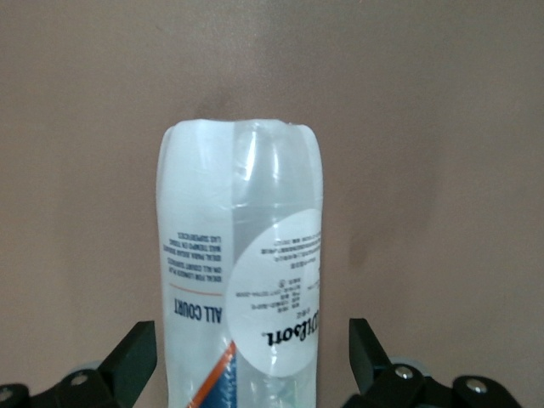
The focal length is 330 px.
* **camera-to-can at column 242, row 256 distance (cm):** 13
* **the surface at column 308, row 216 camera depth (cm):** 14
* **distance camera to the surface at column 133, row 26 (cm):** 18
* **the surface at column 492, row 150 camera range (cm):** 19
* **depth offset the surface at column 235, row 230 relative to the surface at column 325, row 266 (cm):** -7
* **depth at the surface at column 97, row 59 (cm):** 18
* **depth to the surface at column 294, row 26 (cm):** 18
